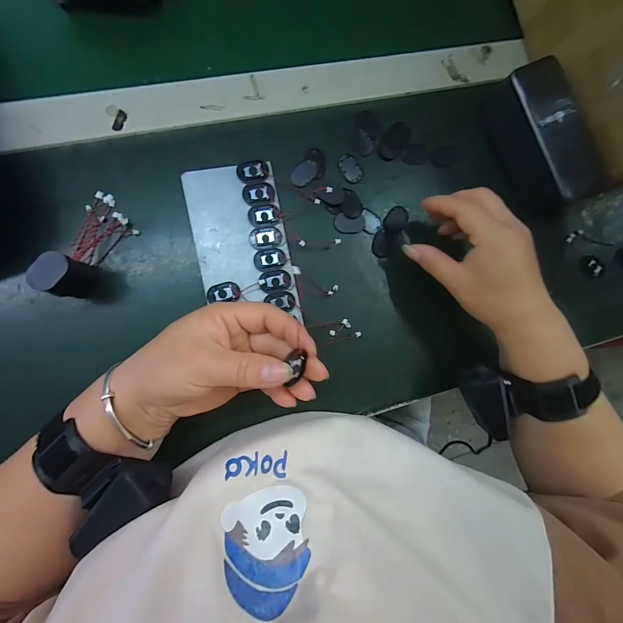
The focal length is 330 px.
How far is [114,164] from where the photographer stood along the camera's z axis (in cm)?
28.1

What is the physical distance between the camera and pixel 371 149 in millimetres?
319

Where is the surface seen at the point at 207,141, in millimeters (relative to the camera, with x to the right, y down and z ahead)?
(-92, -151, 291)

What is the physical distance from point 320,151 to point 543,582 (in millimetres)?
345

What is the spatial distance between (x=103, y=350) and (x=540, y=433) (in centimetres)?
38.6

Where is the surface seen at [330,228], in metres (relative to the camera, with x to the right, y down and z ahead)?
(0.018, -0.079, 0.311)

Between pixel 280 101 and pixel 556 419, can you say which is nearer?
pixel 556 419

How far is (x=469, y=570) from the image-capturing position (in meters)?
0.182

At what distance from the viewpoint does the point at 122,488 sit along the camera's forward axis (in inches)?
7.96

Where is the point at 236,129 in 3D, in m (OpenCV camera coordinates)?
(-0.068, -0.164, 0.297)

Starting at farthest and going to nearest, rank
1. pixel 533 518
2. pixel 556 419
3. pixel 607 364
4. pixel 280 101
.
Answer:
pixel 607 364 → pixel 280 101 → pixel 556 419 → pixel 533 518

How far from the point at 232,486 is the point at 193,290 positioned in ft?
0.525

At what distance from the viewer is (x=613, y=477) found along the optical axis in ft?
0.816

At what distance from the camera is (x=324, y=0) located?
1.185 ft

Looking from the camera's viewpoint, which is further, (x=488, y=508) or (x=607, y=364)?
(x=607, y=364)

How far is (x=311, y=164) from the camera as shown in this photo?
30.8cm

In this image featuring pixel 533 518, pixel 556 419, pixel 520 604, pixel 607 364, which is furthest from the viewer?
pixel 607 364

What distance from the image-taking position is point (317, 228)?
1.013ft

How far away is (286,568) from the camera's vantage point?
0.195 m

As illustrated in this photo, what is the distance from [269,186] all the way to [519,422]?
1.008ft

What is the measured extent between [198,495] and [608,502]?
29.6 centimetres

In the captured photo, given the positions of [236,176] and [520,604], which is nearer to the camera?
[520,604]

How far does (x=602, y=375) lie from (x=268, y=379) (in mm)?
1625
